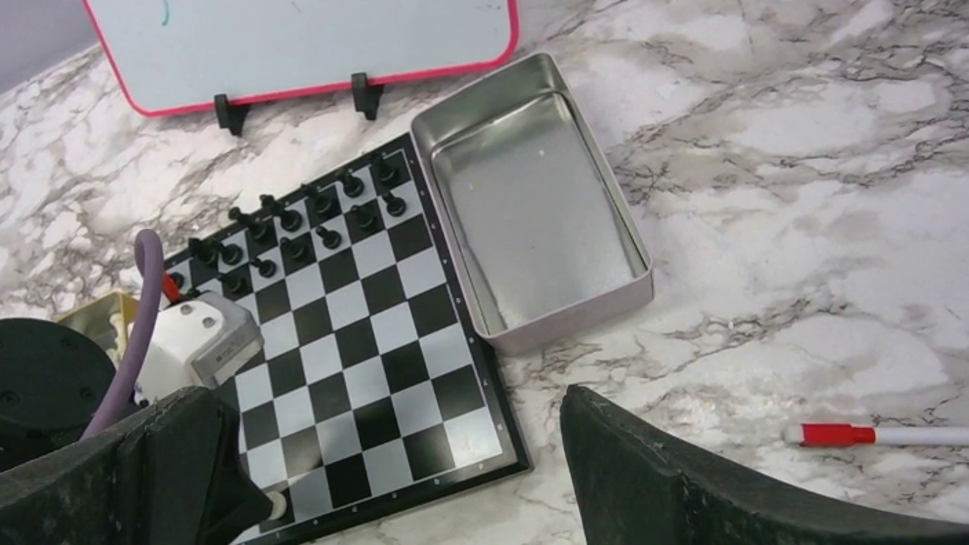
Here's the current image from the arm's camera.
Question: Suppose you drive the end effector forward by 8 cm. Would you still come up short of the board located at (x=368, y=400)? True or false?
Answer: True

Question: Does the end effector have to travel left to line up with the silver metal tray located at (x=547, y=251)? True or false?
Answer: False

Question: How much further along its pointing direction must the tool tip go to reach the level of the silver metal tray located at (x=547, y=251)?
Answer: Close to 23.1 cm.

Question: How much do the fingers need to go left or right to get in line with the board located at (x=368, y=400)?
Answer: About 2.2 cm to the left, I think.

